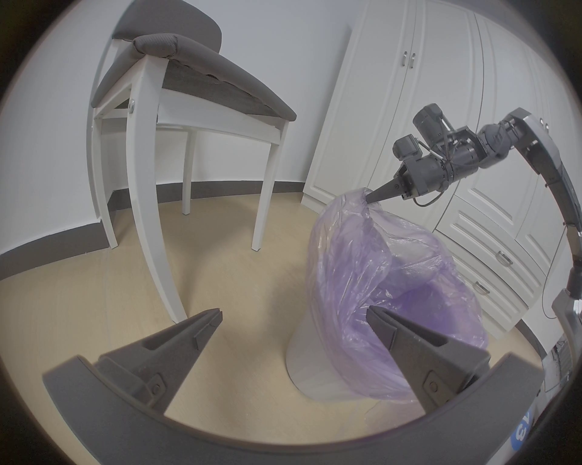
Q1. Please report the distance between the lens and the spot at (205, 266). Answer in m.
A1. 0.420

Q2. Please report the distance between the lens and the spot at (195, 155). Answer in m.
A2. 0.641

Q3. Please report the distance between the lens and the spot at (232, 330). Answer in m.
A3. 0.293

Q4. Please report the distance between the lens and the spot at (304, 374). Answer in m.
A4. 0.194

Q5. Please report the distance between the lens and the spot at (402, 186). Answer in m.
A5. 0.197

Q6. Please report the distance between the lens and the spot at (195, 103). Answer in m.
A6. 0.132

